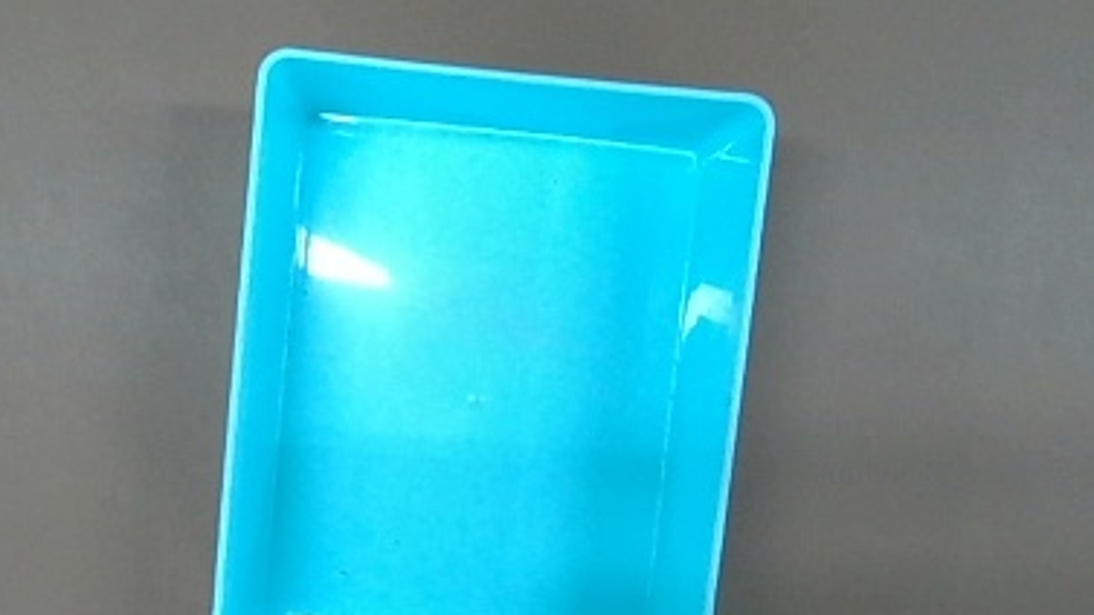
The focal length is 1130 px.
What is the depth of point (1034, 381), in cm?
63.7
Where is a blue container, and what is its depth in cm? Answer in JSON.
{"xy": [503, 262], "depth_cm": 62.8}
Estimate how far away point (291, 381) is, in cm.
63.3
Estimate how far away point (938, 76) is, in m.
0.619
